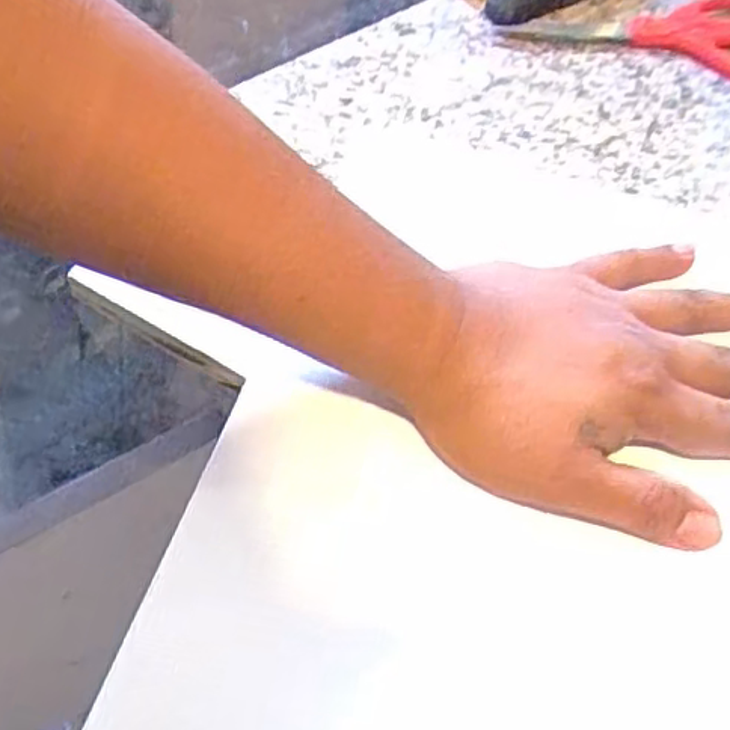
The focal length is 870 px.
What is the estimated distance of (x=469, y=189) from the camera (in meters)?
0.476

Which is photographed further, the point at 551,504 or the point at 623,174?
the point at 623,174

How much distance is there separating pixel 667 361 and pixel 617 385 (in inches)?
1.15

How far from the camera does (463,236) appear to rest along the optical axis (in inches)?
18.76

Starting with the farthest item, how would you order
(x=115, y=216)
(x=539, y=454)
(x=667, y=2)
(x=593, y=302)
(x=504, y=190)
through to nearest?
1. (x=667, y=2)
2. (x=504, y=190)
3. (x=593, y=302)
4. (x=539, y=454)
5. (x=115, y=216)

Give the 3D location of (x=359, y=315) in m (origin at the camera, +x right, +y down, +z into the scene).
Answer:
(-0.002, -0.016, 0.295)

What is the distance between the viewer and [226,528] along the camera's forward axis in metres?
0.318

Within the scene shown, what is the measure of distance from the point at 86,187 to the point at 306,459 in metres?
0.131

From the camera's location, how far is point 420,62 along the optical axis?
52.7 cm

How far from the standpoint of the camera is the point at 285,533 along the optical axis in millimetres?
325

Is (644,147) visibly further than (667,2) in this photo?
No

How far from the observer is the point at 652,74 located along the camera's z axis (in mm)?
532

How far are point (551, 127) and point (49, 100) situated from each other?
0.321m

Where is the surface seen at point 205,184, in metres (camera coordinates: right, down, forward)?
(-0.049, -0.055, 0.269)

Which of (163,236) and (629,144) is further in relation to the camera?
(629,144)

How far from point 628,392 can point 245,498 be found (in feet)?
0.477

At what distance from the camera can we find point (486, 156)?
48.5 cm

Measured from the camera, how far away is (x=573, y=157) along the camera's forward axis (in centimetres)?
49.0

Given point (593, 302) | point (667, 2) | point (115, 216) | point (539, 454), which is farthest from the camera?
point (667, 2)

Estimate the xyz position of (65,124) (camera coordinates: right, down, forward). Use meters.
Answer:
(-0.088, -0.071, 0.256)

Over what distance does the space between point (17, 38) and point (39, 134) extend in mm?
27

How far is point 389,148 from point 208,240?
23.8 centimetres

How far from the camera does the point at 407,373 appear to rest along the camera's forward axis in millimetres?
303
